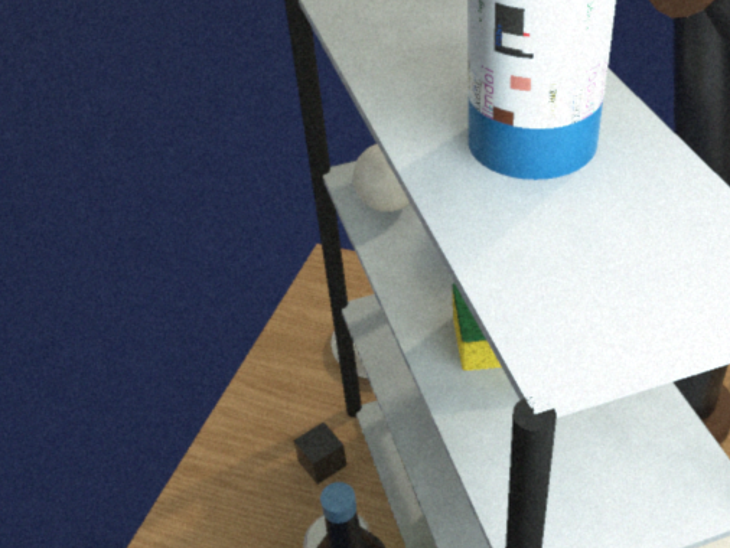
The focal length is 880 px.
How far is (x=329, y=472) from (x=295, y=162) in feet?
5.792

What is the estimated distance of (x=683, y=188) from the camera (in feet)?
1.804

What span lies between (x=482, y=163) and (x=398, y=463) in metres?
0.636

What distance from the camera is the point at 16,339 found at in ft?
7.570

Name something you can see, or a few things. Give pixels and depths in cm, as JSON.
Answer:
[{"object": "cube", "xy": [320, 453], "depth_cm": 111.0}]

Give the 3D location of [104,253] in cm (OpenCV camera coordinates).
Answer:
(-73.5, -5.9, 253.1)

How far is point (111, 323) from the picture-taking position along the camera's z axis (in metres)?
2.321

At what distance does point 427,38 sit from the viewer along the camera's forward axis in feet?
2.342

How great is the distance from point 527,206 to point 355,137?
7.693ft

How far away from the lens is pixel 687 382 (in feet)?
3.495

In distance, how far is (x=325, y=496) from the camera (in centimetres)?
76.8

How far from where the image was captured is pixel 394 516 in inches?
42.62

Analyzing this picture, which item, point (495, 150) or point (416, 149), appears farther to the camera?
point (416, 149)

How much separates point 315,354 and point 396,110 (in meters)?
0.703

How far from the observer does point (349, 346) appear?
1109 mm

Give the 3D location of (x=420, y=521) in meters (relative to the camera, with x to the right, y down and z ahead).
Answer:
(0.067, 0.300, 1.070)
